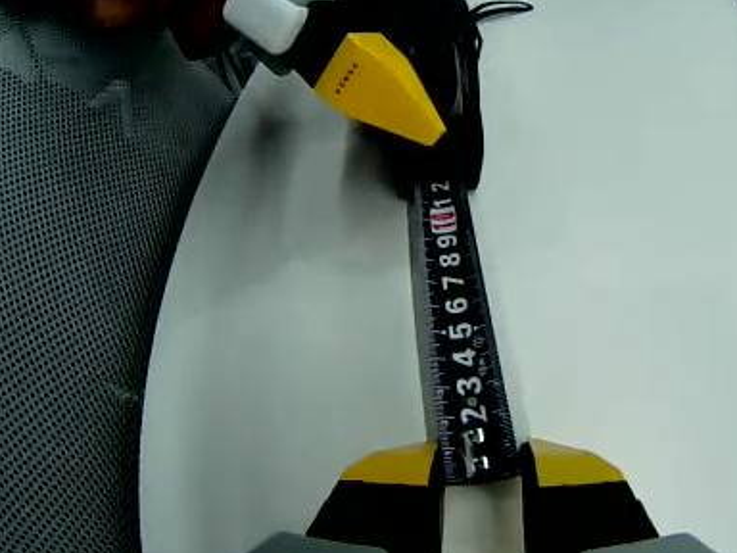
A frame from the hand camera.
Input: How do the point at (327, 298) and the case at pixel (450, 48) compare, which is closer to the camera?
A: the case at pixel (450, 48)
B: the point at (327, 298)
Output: A
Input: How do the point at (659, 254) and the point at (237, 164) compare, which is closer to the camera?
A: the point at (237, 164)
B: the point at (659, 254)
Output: B
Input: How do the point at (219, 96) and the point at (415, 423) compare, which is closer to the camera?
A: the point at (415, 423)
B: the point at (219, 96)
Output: A
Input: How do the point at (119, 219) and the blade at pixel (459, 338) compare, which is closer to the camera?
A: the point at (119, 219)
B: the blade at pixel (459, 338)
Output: B
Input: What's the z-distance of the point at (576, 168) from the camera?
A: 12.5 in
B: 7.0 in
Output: B
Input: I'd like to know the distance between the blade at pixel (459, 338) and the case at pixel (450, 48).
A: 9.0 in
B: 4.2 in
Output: B
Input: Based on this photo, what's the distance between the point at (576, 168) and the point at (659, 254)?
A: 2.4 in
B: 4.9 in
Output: A
